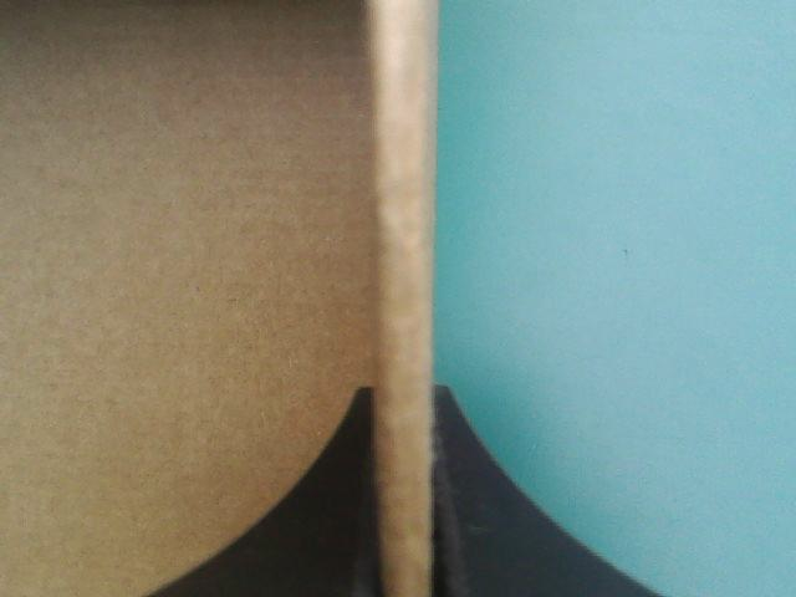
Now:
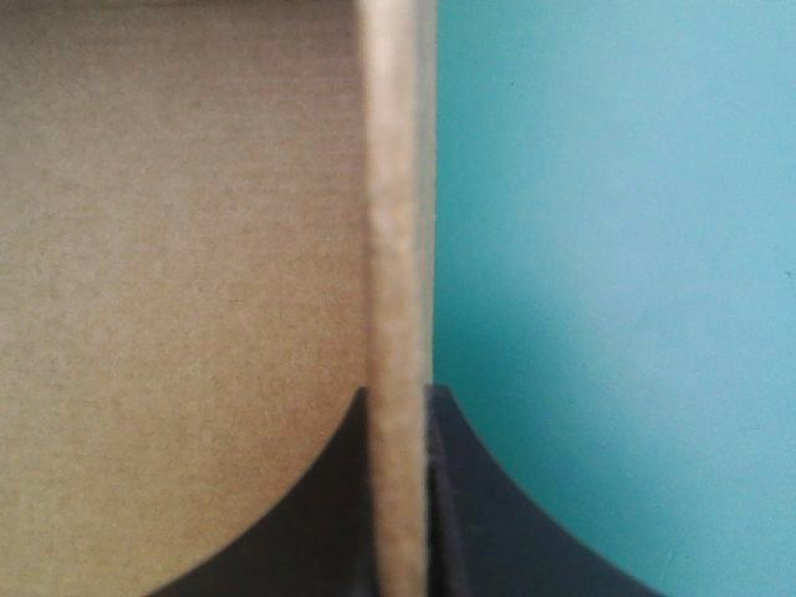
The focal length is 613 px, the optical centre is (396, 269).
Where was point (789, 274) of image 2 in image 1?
[628, 249]
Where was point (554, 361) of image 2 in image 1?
[461, 309]
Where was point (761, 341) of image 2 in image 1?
[606, 295]
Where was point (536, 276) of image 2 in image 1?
[453, 248]
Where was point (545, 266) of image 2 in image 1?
[460, 241]
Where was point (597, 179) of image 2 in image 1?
[501, 180]
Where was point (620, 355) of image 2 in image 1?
[509, 305]
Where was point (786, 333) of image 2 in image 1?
[623, 290]
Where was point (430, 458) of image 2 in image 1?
on the gripper
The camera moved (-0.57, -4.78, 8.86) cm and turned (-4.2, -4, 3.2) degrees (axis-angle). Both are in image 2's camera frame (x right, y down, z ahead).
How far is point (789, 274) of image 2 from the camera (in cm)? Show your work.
In image 1: (628, 249)
Lens distortion: small
Corrected for the turn = (628, 249) rotated by (4.2, 4, -3.2) degrees = (677, 188)
Disparity in x = 677 - 789 = -112 px
Pixels from centre = 677 - 396 = 281 px
Depth = (focal length * move right - pixels from centre * move ahead) / disparity = (613 * (-0.57) - 281 * 8.86) / (-112) = (-349.41 - 2489.66) / (-112) = -2839.07 / (-112) = 25.3 cm
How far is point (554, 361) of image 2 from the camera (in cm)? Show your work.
In image 1: (461, 309)
Lens distortion: small
Corrected for the turn = (461, 309) rotated by (4.2, 4, -3.2) degrees = (505, 259)
Disparity in y = 259 - 361 = -102 px
Pixels from centre = 259 - 269 = -10 px
Depth = (focal length * move down - pixels from centre * move ahead) / disparity = (613 * (-4.78) - (-10) * 8.86) / (-102) = (-2930.14 - (-88.6)) / (-102) = -2841.54 / (-102) = 27.9 cm
